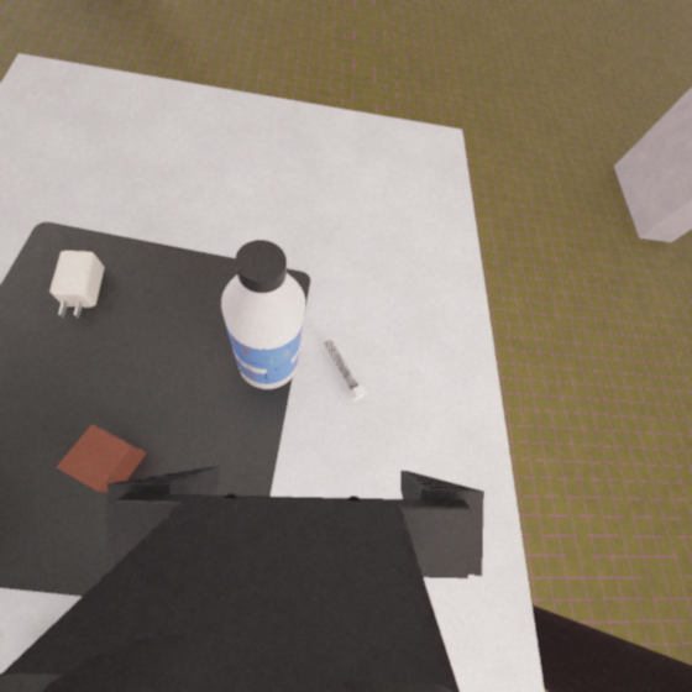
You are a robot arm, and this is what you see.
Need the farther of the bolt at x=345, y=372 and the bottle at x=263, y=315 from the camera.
It would be the bolt.

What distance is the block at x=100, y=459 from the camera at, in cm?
Maybe 28.6 centimetres.

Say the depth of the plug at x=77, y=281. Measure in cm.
About 34.6 centimetres from the camera.

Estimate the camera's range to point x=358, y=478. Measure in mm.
It's about 347 millimetres away.

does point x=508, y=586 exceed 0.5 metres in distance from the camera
No

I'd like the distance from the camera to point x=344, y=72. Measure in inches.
It's 72.4 inches away.

